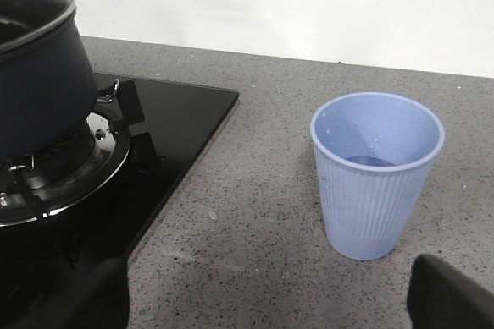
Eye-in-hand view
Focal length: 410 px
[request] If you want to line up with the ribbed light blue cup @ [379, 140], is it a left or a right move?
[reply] Right.
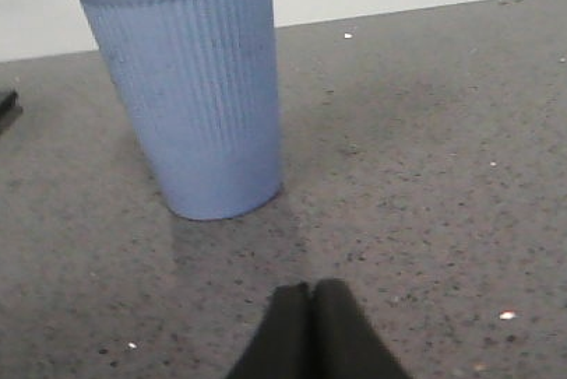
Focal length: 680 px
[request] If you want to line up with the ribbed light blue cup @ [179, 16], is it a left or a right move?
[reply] Left.
